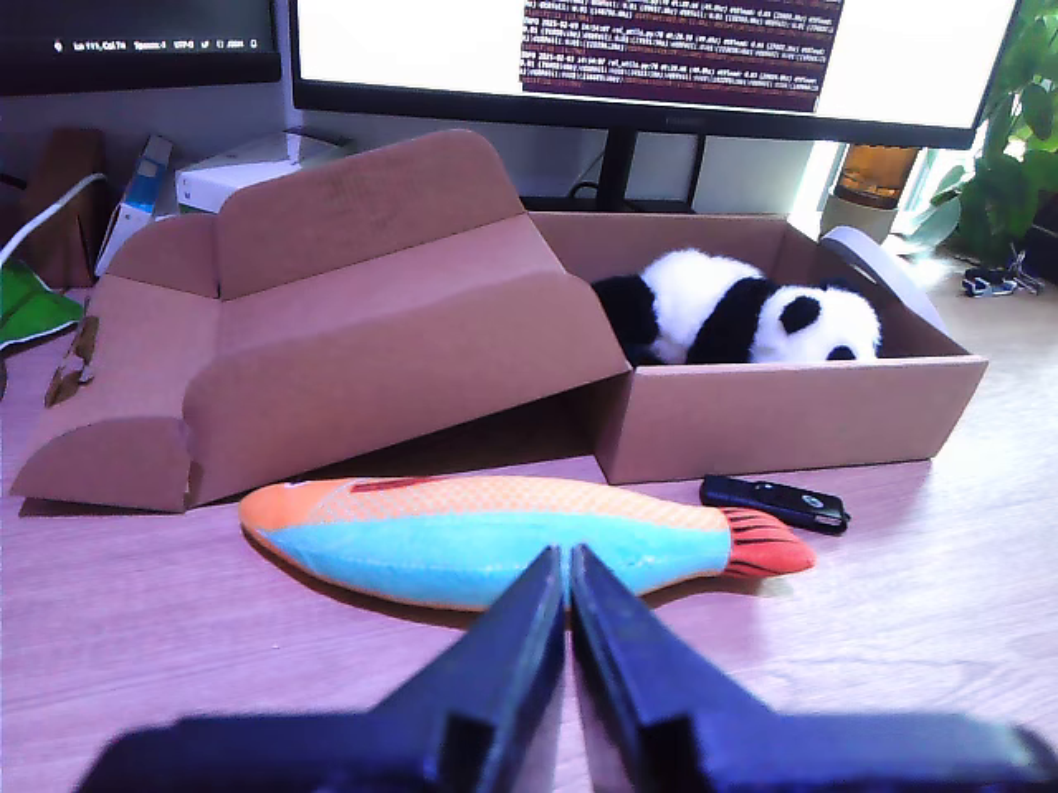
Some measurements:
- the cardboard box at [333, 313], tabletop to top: 10.1 centimetres.
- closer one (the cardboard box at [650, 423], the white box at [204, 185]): The cardboard box.
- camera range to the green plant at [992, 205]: 70.5 centimetres.
